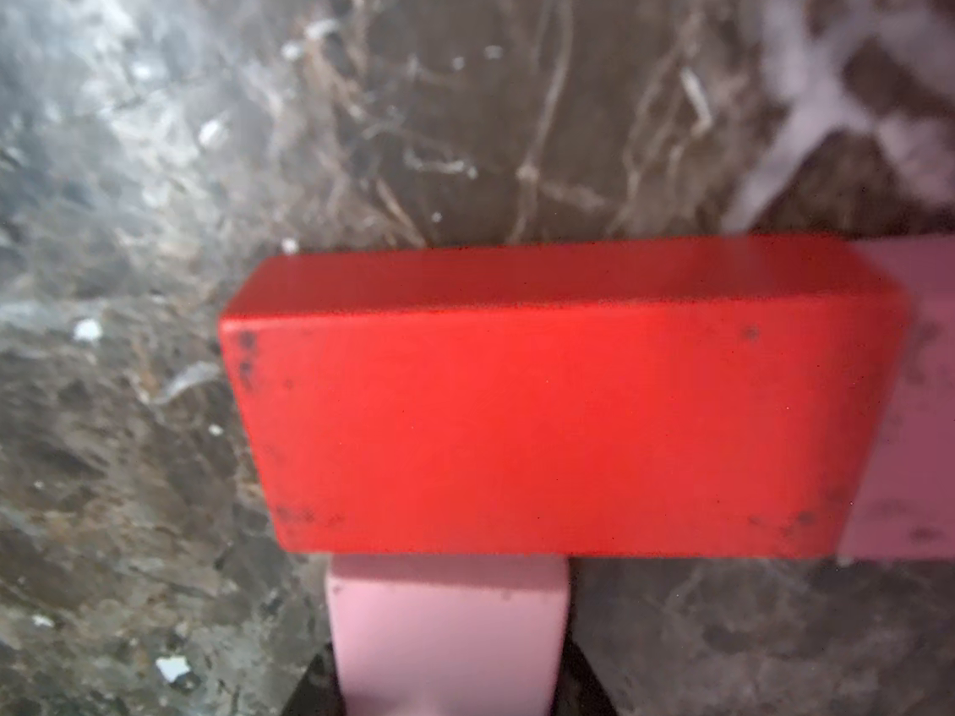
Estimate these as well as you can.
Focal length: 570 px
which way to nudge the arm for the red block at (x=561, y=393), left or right I'm going with right.
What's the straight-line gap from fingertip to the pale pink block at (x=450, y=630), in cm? Distance is 3.0 cm.
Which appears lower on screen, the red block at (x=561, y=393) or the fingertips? In the picture, the fingertips appear lower than the red block at (x=561, y=393).
